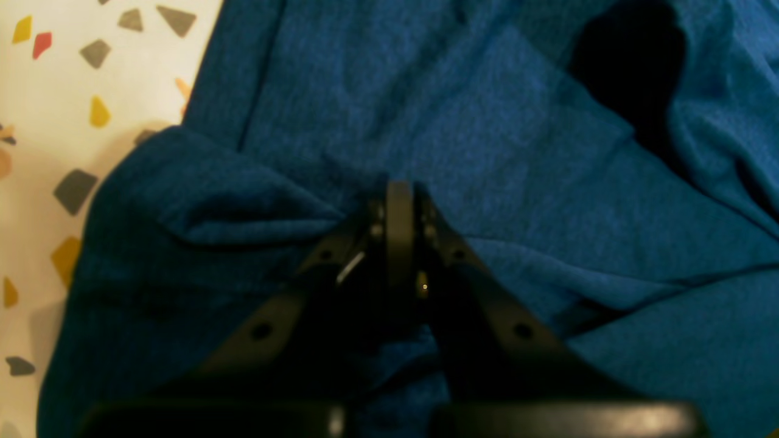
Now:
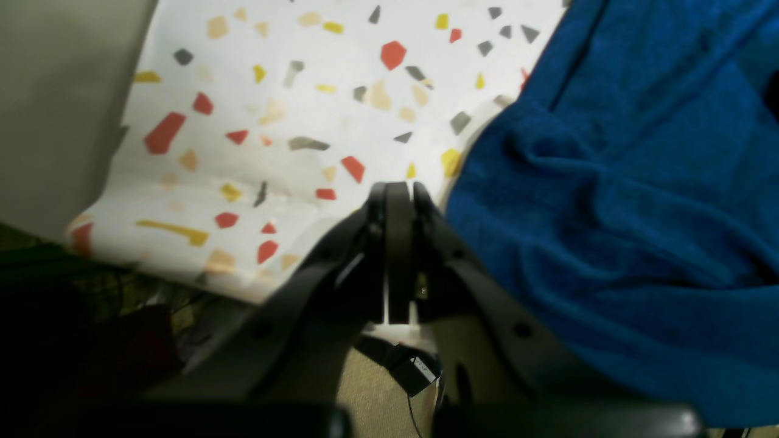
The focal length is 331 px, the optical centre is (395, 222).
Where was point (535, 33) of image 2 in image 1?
[188, 17]
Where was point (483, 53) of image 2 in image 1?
[94, 63]
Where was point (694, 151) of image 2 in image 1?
[470, 167]
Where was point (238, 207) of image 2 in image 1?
out of view
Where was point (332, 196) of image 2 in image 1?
out of view
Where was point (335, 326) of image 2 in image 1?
on the gripper
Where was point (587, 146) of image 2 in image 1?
[303, 193]
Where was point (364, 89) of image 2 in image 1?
out of view
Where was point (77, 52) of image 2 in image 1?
out of view
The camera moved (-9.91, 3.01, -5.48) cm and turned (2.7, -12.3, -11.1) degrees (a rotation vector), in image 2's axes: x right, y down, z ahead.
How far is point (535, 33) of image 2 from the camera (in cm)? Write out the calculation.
Match in image 1: (188, 17)
Lens distortion: small
Without the rotation = (188, 17) rotated by (-2.7, 12.3, 11.1) degrees = (315, 29)
Disparity in x = 315 - 535 = -220 px
Pixels from centre = 315 - 395 = -80 px
Depth = (focal length * move right - pixels from centre * move ahead) / disparity = (331 * (-9.91) - (-80) * (-5.48)) / (-220) = (-3280.21 - 438.4) / (-220) = -3718.61 / (-220) = 16.9 cm
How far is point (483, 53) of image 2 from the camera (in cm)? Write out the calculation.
Match in image 1: (94, 63)
Lens distortion: small
Without the rotation = (94, 63) rotated by (-2.7, 12.3, 11.1) degrees = (236, 62)
Disparity in x = 236 - 483 = -247 px
Pixels from centre = 236 - 395 = -159 px
Depth = (focal length * move right - pixels from centre * move ahead) / disparity = (331 * (-9.91) - (-159) * (-5.48)) / (-247) = (-3280.21 - 871.32) / (-247) = -4151.53 / (-247) = 16.8 cm
